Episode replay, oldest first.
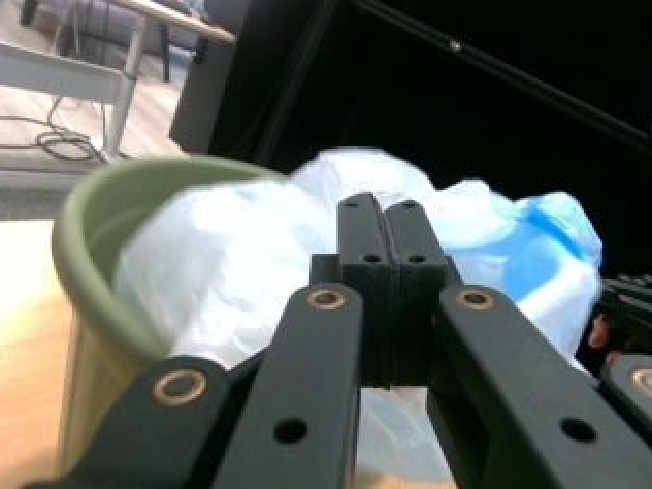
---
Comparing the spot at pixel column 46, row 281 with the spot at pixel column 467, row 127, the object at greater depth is the spot at pixel column 467, row 127.
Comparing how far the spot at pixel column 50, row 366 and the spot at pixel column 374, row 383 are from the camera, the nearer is the spot at pixel column 374, row 383.
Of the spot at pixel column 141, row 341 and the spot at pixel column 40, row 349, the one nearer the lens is the spot at pixel column 141, row 341.
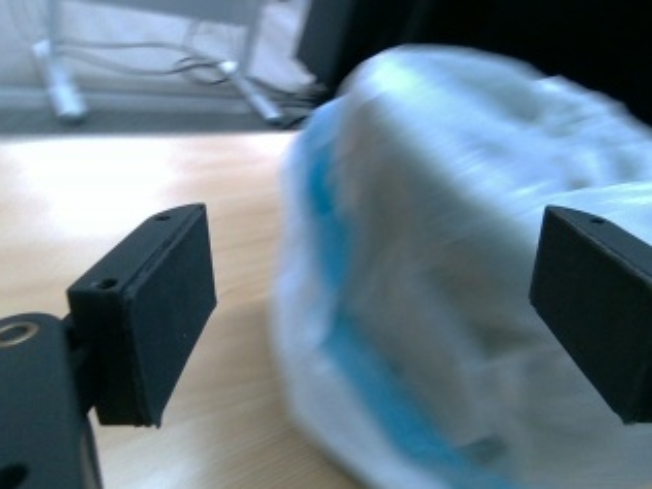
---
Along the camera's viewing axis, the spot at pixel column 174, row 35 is 89.0 inches out.
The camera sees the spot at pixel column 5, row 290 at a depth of 11.2 inches.
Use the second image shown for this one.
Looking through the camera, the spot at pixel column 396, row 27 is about 62.8 inches away.
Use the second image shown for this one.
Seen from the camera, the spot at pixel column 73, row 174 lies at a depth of 14.9 inches.
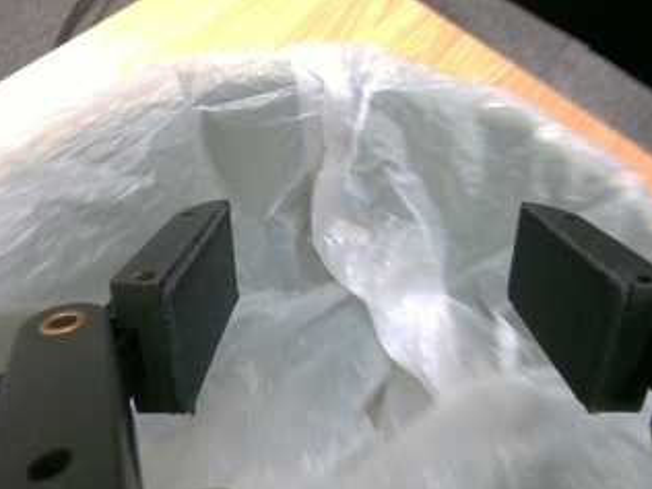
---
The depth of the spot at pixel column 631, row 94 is 50.4 inches.
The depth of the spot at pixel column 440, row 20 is 17.2 inches.
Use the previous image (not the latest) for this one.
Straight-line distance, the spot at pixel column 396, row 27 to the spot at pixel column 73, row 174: 58.6 inches.
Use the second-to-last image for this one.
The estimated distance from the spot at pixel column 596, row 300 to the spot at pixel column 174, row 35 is 100.3 inches.
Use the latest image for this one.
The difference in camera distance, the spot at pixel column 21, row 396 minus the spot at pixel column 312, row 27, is -13.7 inches.
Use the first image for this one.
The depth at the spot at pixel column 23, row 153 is 70.9 inches.
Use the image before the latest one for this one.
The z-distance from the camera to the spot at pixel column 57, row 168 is 14.9 inches.
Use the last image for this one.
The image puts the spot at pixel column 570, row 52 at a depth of 51.6 inches.
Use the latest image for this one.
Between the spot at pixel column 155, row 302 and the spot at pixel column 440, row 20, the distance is 17.8 inches.
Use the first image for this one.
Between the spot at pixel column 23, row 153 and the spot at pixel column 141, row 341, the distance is 80.3 inches.
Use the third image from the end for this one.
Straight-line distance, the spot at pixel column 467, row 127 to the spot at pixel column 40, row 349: 47.9 inches.
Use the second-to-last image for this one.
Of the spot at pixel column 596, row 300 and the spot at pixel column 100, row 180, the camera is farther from the spot at pixel column 100, row 180.
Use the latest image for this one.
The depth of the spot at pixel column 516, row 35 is 51.7 inches.
